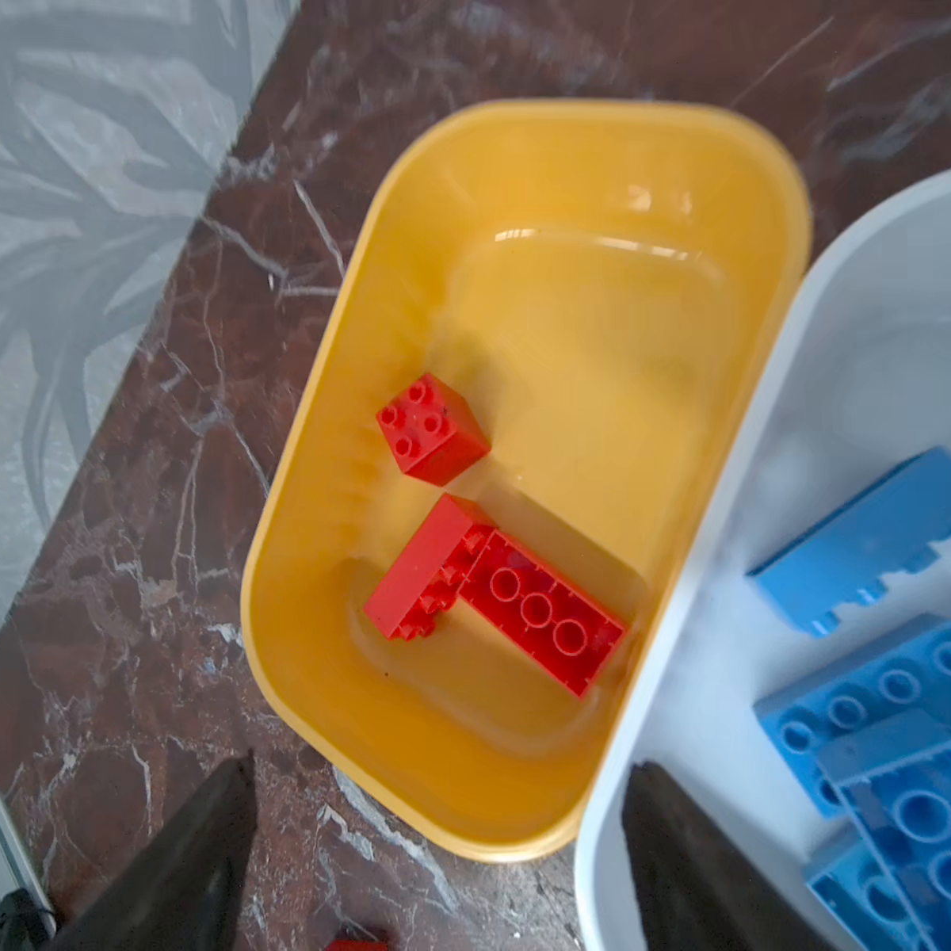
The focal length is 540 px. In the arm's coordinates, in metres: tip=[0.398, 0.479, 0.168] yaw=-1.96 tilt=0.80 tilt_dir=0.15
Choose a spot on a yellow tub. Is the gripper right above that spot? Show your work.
Yellow tub: at (580, 259)
Spot straight below the gripper: (582, 680)
Gap right in the image ≈ 0.007 m
Gap up in the image ≈ 0.174 m
Image right, in the arm's axes = (cos(yaw), sin(yaw)) = (cos(-1.96), sin(-1.96)) = (-0.379, -0.925)
Image up, in the arm's axes = (-sin(yaw), cos(yaw)) = (0.925, -0.379)
Move = gap right * image right + gap up * image up = 0.007 * (-0.379, -0.925) + 0.174 * (0.925, -0.379) = (0.158, -0.072) m
Target = tip + move = (0.398, 0.479) + (0.158, -0.072) = (0.556, 0.407) m
Length of the move = sqrt(0.158^2 + (-0.072)^2) = 0.174 m
Lined up (within 0.02 m)? 0.174 >= 0.02, so no
